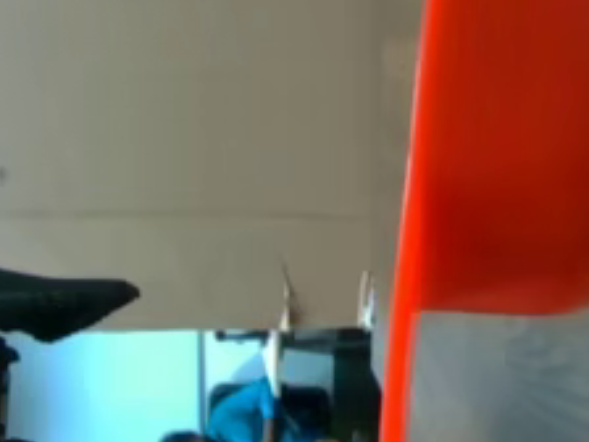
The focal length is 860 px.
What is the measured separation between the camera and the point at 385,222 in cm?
101.5

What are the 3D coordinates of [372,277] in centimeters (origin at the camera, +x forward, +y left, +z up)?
(109.8, -10.2, -7.2)

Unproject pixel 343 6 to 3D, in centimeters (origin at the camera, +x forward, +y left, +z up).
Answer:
(105.2, -6.2, 26.5)

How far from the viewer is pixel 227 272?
1128 mm

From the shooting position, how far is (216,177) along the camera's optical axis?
109.6 centimetres

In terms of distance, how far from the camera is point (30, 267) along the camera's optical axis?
1107mm

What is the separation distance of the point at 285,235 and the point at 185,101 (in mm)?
211

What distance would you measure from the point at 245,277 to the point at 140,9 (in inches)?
14.08

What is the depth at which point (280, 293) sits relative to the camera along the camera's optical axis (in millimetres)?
1138

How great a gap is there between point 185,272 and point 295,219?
155 millimetres

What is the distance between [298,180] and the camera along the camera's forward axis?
110.3 centimetres

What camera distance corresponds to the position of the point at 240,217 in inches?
43.74

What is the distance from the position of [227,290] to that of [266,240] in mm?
83

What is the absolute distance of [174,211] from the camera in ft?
3.622

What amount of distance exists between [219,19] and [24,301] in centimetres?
70.4

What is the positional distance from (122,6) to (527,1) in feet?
3.291

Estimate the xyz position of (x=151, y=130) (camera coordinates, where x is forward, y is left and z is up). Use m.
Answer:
(1.078, 0.171, 0.112)

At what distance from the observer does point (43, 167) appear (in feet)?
3.542
